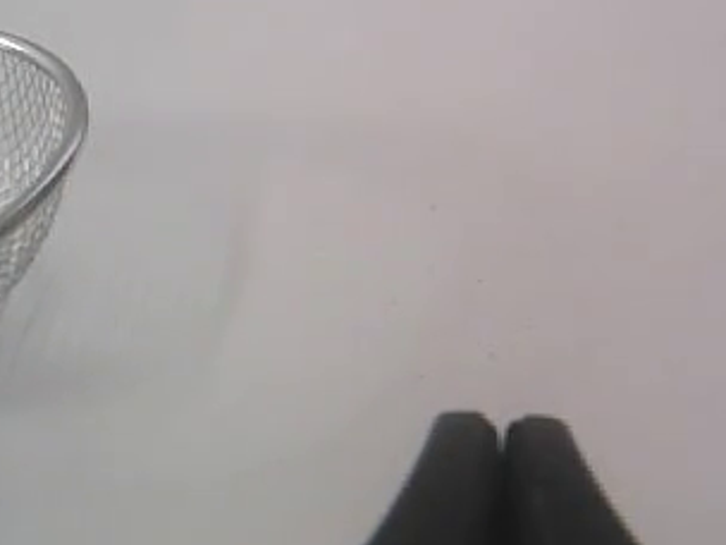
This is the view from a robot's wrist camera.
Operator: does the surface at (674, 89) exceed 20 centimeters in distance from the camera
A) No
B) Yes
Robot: B) Yes
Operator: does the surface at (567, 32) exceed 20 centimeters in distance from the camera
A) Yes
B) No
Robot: A) Yes
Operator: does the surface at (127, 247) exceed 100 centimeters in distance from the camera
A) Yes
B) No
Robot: B) No
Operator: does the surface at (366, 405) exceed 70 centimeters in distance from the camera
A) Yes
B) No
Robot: B) No
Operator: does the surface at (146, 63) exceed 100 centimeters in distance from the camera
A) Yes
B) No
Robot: B) No
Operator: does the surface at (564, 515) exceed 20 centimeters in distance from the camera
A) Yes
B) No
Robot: B) No
